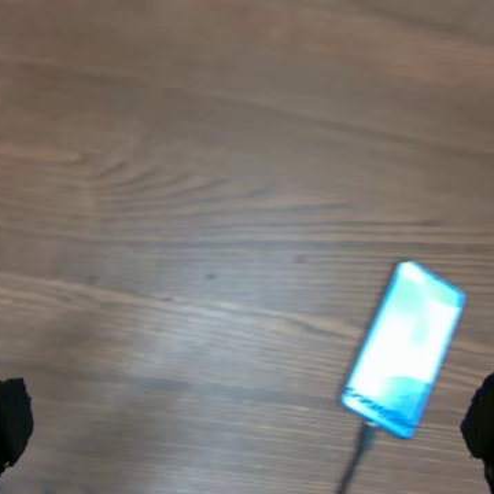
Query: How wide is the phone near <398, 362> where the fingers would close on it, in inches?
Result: 3 inches
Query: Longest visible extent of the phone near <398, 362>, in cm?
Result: 16 centimeters
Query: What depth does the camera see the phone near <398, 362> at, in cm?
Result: 42 centimeters
